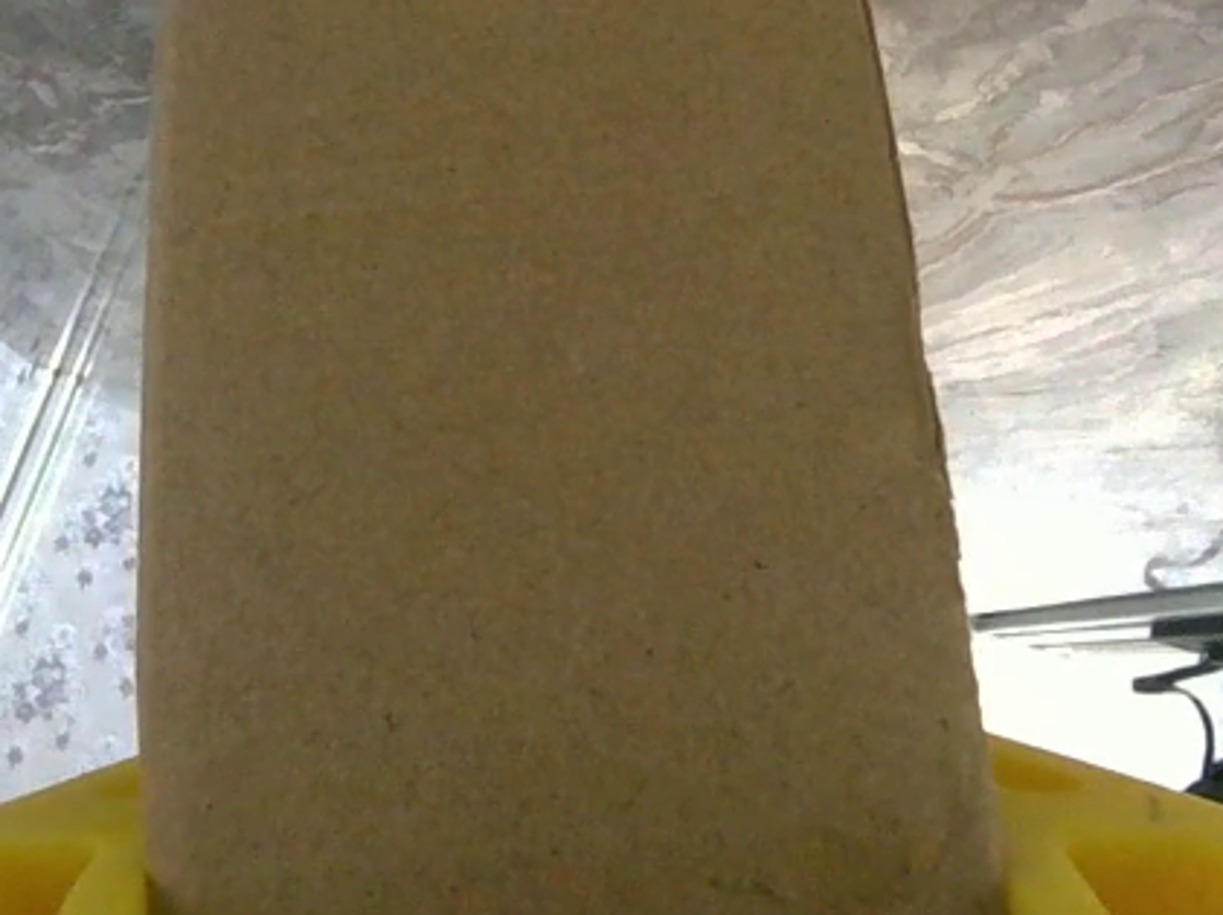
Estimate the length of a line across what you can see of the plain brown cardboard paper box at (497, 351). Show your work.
Real size ≈ 5.0 cm
Edges: (149, 351), (919, 351)
Size in pixels = 919 − 149 = 770 px
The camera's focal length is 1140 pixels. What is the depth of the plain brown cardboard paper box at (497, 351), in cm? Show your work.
Depth = focal length × real size / size in pixels = 1140 × 5.0 / 770 = 7.4 cm
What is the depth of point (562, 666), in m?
0.068
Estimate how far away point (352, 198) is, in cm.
7.6
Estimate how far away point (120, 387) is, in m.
0.846
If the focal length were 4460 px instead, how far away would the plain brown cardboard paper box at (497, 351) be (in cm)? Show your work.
Depth = focal length × real size / size in pixels = 4460 × 5.0 / 770 = 29.0 cm
